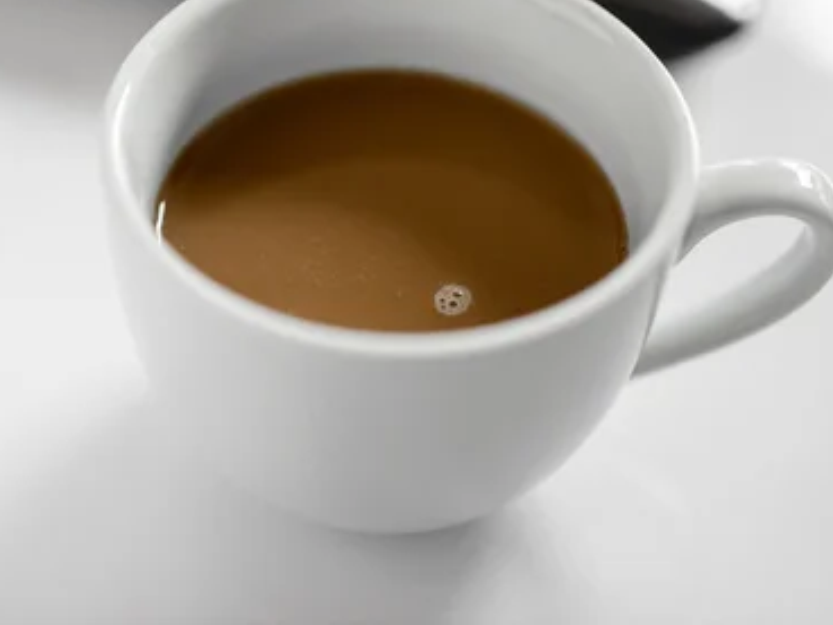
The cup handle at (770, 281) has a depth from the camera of 331 mm.
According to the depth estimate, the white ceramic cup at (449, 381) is 292 mm from the camera.
